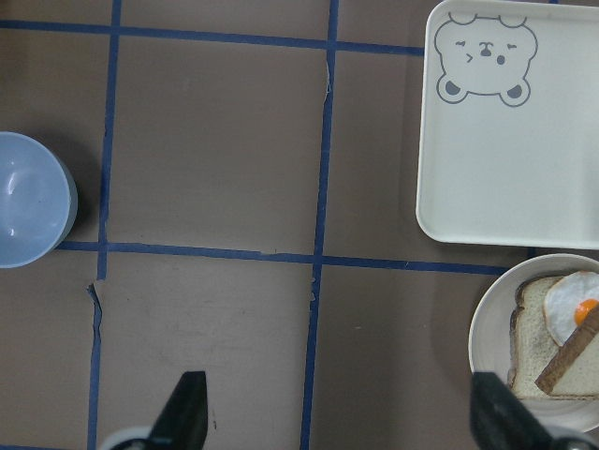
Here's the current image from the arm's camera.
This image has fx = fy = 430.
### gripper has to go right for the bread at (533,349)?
Yes.

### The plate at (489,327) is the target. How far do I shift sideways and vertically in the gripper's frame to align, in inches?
Right by 7.8 inches, down by 3.5 inches.

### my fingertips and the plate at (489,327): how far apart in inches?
15.1 inches.

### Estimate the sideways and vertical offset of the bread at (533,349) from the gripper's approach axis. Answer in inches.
Right by 9.5 inches, down by 4.3 inches.

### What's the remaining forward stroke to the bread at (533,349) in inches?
11.9 inches.

